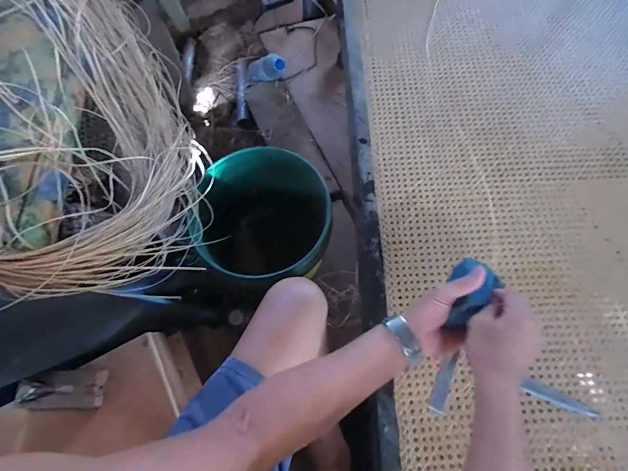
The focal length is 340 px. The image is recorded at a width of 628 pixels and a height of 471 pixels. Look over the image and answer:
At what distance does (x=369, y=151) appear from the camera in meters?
0.691

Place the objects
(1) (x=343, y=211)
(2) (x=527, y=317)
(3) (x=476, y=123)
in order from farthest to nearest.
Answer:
1. (1) (x=343, y=211)
2. (3) (x=476, y=123)
3. (2) (x=527, y=317)

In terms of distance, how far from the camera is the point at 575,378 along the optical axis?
1.765 feet

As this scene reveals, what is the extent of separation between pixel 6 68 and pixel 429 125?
716mm

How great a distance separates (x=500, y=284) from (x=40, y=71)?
735 millimetres

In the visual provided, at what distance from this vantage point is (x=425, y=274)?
0.607m

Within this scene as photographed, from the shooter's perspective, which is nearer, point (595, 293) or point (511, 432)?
point (511, 432)

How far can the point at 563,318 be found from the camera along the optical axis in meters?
0.569

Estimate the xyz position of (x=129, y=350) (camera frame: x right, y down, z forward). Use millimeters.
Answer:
(-322, 200, 613)

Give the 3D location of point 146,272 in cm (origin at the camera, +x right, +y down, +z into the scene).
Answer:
(-27.6, 5.9, 57.6)

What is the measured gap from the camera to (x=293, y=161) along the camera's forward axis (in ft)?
2.349

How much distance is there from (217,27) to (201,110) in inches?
16.43

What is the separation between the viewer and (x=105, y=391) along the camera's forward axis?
1.951 feet

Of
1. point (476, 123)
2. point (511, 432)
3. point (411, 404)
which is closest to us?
point (511, 432)

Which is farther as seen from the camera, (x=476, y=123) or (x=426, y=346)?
(x=476, y=123)

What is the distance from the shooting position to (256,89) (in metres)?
1.216

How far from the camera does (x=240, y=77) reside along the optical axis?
4.196 ft

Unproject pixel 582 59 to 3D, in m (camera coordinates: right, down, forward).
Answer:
(0.606, -0.399, 0.740)

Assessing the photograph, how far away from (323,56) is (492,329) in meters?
1.123

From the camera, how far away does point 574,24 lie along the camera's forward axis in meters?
0.790

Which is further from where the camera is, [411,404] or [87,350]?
[87,350]

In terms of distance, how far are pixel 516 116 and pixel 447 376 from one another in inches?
21.46

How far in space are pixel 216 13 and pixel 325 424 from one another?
1.533 m
